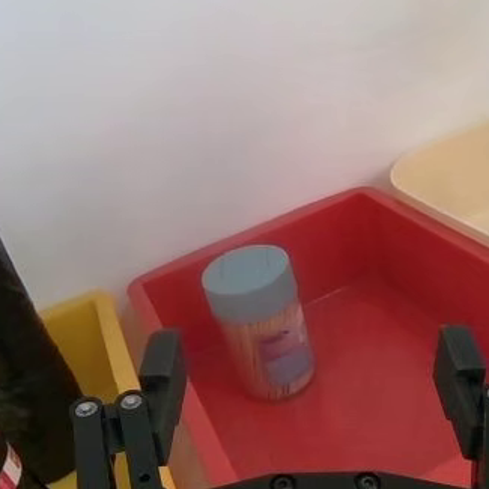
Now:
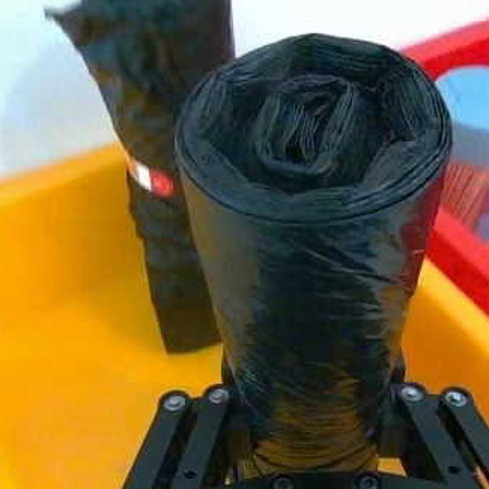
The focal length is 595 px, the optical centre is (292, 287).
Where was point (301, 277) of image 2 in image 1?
moved
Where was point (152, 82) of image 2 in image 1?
out of view
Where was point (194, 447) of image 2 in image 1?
on the gripper
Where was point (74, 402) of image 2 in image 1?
out of view
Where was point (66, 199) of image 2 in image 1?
out of view
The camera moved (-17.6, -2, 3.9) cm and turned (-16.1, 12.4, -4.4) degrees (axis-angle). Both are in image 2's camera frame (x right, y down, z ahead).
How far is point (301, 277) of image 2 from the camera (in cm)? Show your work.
Match in image 1: it moved, so can't triangulate
Estimated depth ≈ 9.4 cm
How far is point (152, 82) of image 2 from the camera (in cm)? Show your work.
Match in image 1: out of view, so can't triangulate
Estimated depth ≈ 18.1 cm
